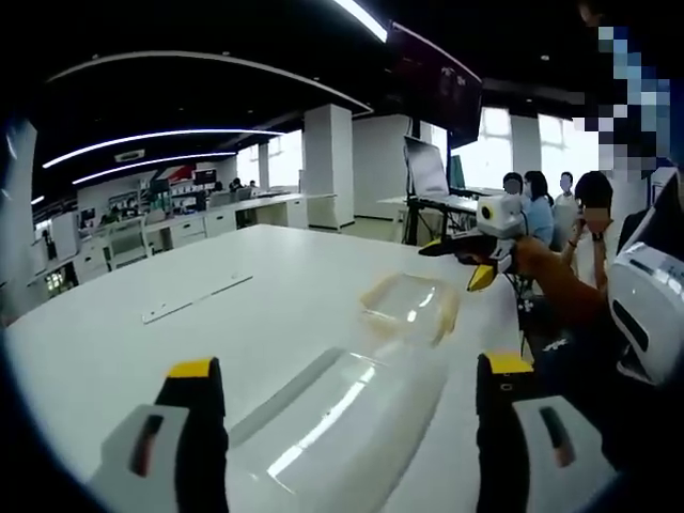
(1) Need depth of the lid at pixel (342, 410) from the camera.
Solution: 19.2 cm
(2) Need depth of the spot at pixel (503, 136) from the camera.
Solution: 329.2 cm
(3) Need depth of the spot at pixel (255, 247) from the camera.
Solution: 75.3 cm
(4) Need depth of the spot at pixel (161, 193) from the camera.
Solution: 379.6 cm
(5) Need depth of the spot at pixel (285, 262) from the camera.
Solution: 60.7 cm
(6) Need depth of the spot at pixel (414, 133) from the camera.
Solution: 79.6 cm
